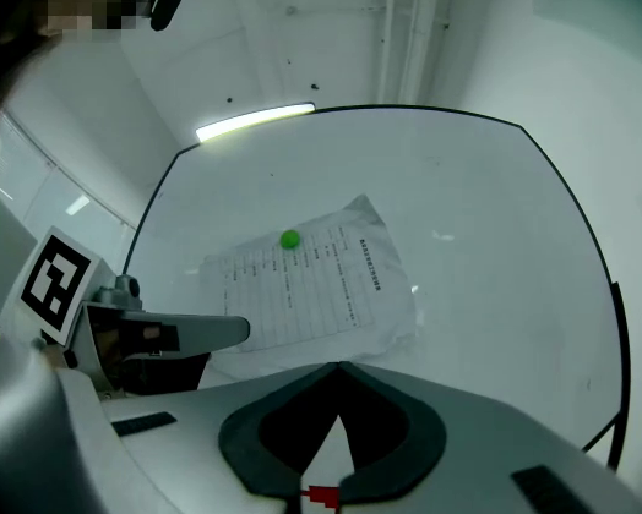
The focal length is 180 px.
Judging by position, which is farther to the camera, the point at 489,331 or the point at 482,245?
the point at 482,245

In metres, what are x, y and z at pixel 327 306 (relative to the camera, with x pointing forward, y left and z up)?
(0.231, -0.008, -0.064)

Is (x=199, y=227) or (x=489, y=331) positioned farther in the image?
(x=199, y=227)

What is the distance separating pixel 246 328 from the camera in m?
0.148

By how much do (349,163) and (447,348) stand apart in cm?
35.2

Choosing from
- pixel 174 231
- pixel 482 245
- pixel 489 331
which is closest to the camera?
pixel 489 331

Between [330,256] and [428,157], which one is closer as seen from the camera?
[330,256]

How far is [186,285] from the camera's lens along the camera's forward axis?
0.959 ft

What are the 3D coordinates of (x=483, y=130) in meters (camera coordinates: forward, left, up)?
(0.350, -0.433, 0.365)

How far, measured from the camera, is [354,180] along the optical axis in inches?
12.58

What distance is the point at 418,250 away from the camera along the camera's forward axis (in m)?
0.242

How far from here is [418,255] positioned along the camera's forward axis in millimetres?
239

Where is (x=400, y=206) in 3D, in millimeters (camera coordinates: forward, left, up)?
(280, -126, 84)

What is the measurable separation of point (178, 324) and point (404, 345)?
0.226 metres

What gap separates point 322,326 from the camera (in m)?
0.221

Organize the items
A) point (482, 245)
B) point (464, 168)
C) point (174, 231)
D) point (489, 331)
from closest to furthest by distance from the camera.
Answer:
point (489, 331) < point (482, 245) < point (464, 168) < point (174, 231)

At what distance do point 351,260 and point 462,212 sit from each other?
209 mm

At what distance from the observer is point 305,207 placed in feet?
1.021

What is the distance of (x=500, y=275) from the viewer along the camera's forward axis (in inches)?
7.93

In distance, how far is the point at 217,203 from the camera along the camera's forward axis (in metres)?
0.364

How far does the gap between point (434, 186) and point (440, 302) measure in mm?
209

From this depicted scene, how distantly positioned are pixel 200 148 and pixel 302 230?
52.0 centimetres

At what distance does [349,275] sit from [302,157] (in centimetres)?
28.5
